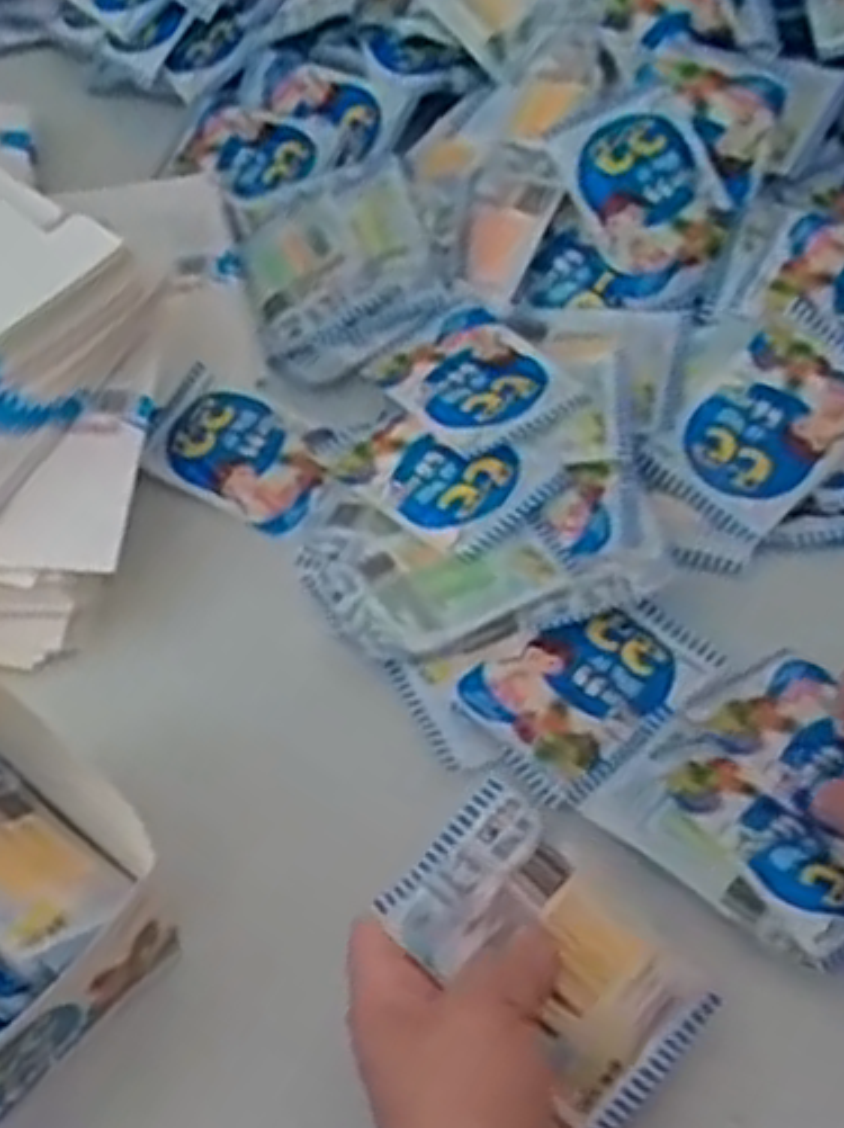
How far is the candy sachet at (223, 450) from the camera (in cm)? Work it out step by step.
Opposite edges: (162, 412), (322, 491)
Actual size ≈ 8.1 cm
Size in pixels = sqrt((322 - 162)^2 + (491 - 412)^2) = 178 px
Focal length ≈ 1420 px
Distance = focal length * actual size / size in pixels = 1420 * 8.1 / 178 = 64.6 cm
